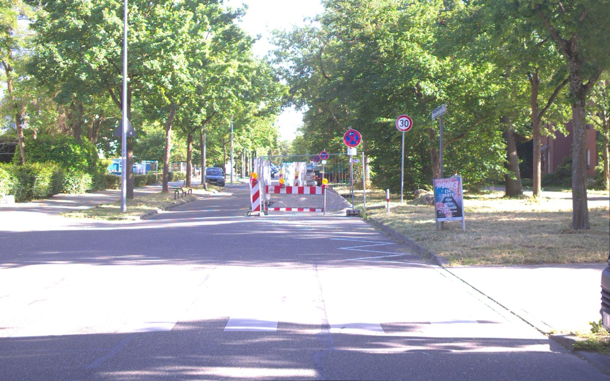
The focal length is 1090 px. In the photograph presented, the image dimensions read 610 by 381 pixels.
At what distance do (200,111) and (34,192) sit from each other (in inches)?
711

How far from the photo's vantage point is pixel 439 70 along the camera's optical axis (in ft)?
141

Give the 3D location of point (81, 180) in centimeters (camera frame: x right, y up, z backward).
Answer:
(-1188, 33, -5839)

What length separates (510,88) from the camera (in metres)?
44.1

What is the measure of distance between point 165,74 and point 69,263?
89.7 feet

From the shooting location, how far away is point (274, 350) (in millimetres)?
9050

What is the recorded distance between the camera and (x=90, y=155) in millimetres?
60756

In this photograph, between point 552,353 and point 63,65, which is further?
point 63,65

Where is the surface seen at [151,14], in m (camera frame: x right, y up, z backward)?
(-5.97, 6.73, -42.80)

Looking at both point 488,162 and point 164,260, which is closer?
point 164,260

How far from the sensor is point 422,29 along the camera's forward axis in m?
43.5

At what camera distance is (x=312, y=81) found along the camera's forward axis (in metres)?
75.6

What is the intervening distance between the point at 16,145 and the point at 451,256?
5338cm

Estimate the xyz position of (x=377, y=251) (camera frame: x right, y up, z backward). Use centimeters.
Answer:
(138, -120, -2012)

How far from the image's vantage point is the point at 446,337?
995 centimetres

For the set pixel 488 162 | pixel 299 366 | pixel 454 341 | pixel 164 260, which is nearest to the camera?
pixel 299 366

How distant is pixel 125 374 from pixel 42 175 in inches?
1634

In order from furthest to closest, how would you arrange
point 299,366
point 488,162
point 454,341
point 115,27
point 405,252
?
point 488,162, point 115,27, point 405,252, point 454,341, point 299,366

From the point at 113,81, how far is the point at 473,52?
50.1ft

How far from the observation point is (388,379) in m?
7.90

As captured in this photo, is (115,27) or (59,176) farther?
(59,176)

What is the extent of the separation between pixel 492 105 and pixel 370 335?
34815 millimetres

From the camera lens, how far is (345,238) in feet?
78.7
